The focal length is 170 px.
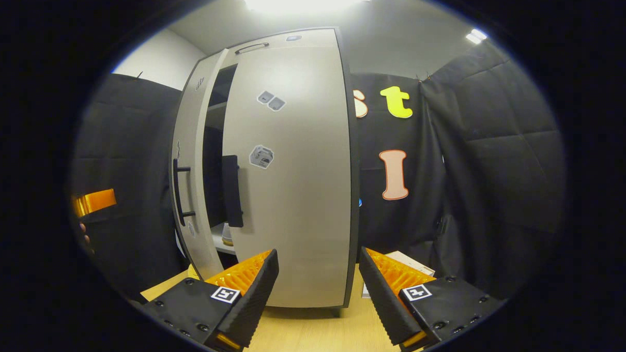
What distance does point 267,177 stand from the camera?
0.912ft

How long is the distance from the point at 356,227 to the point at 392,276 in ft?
0.705

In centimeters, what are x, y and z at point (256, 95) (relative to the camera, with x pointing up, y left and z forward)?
(17.6, 11.0, 27.0)

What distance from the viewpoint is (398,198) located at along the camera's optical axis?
81.7 centimetres

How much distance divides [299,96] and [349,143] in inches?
5.49

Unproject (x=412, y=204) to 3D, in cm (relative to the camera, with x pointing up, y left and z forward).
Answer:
(-18.4, -57.4, 81.7)

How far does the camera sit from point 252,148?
273 millimetres

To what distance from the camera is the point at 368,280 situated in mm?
101

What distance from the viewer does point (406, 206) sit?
81.8 cm

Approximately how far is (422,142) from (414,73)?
31.09 inches

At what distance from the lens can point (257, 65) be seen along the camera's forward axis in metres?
0.268

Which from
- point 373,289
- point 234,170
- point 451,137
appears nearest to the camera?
point 373,289

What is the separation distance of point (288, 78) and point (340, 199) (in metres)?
0.290

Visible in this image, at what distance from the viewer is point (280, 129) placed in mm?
278

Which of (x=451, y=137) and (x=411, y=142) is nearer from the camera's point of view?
(x=451, y=137)

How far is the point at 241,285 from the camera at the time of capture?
75mm

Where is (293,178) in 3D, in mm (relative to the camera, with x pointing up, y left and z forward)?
(-4, 33, 282)

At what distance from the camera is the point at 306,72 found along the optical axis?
10.94 inches

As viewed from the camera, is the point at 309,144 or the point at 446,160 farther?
the point at 446,160

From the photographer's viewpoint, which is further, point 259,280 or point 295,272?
point 295,272

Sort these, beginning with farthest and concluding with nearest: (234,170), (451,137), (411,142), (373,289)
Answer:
(411,142)
(451,137)
(234,170)
(373,289)

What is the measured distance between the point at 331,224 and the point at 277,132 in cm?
21.1

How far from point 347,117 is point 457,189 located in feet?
2.630
